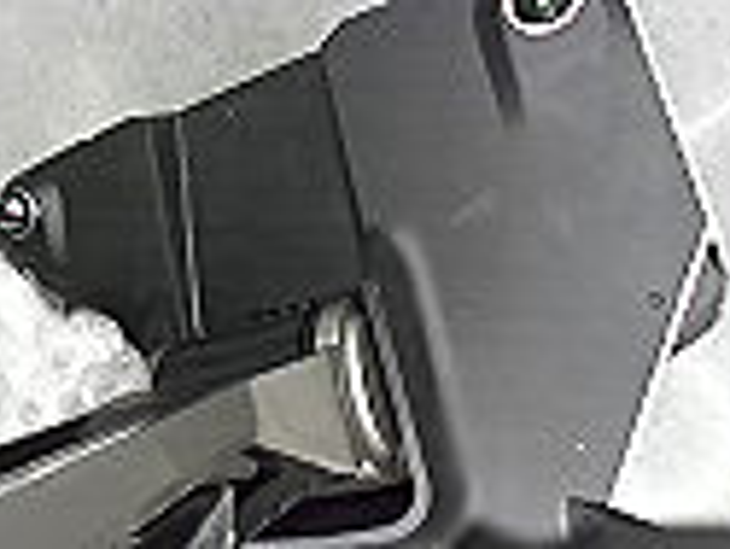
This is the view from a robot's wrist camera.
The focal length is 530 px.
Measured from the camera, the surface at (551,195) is 38 centimeters away.
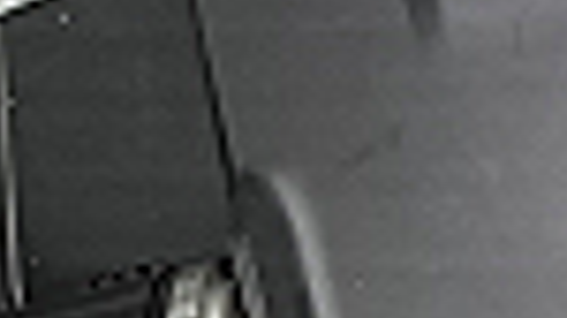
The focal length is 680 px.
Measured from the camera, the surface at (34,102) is 52 centimeters away.
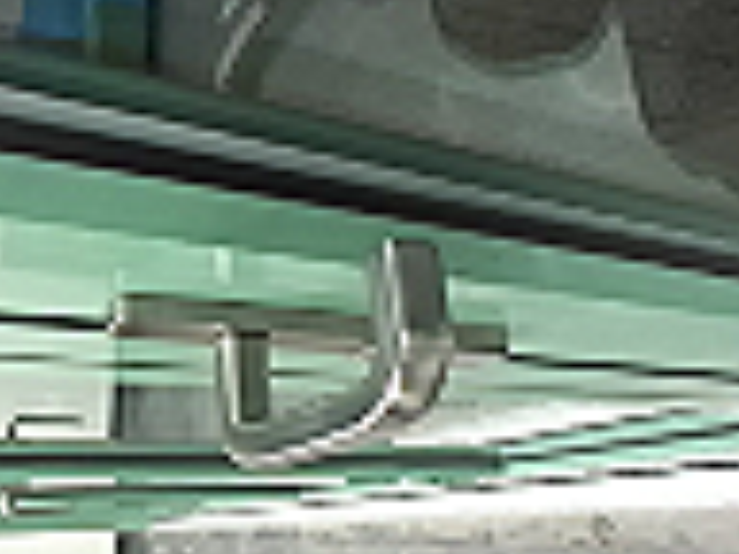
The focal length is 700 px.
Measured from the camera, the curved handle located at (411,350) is 21 centimeters away.
